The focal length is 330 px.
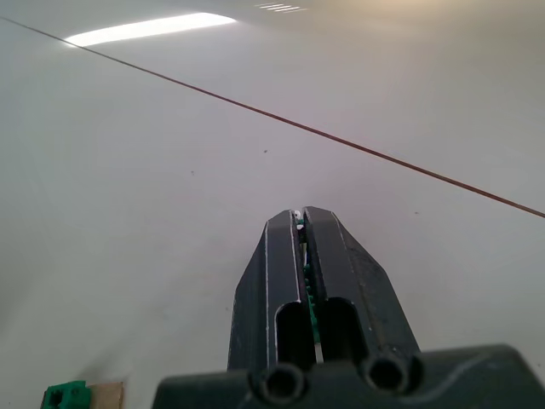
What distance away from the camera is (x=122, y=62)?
11.06 inches

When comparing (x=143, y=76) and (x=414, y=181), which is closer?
(x=414, y=181)

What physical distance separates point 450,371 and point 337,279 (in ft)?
0.079

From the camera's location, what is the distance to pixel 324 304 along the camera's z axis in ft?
0.206

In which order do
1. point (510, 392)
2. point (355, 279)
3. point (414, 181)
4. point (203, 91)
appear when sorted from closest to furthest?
point (510, 392) < point (355, 279) < point (414, 181) < point (203, 91)

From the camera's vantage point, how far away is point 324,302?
0.063 meters

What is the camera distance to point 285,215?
0.090 metres

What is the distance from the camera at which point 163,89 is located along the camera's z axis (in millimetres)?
240

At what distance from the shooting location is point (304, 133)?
19.4 cm

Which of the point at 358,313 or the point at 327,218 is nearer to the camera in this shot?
the point at 358,313

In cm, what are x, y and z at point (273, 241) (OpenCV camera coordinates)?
(0.0, 0.9, 7.8)

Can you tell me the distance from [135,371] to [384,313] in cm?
10.6

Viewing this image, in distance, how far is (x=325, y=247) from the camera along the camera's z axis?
0.241ft

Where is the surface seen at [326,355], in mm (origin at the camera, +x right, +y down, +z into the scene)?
(10, 29, 63)

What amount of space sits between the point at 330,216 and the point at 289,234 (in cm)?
1.3

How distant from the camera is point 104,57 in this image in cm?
29.4

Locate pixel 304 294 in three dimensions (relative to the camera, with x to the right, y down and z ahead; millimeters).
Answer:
(6, 18, 65)

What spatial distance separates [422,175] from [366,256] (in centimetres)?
11.3

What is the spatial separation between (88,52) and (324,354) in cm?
35.4

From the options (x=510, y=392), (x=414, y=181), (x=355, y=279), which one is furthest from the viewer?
(x=414, y=181)

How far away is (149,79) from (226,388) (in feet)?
0.830

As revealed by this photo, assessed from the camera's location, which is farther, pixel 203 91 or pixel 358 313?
pixel 203 91

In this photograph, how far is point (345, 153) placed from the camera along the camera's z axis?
181mm
